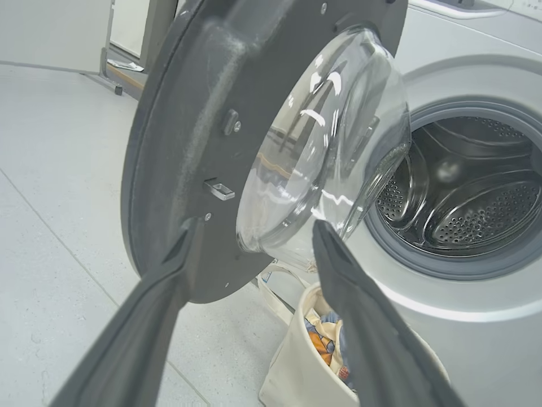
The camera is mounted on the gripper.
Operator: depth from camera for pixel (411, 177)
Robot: 32.0in
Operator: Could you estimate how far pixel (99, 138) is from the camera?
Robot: 47.4in
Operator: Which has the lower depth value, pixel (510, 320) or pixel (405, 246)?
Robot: Pixel (510, 320)
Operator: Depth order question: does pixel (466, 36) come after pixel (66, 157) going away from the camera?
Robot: No
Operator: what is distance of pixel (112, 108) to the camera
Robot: 61.1in
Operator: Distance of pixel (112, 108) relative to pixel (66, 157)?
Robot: 27.0in
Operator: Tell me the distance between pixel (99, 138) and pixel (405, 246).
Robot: 50.3in
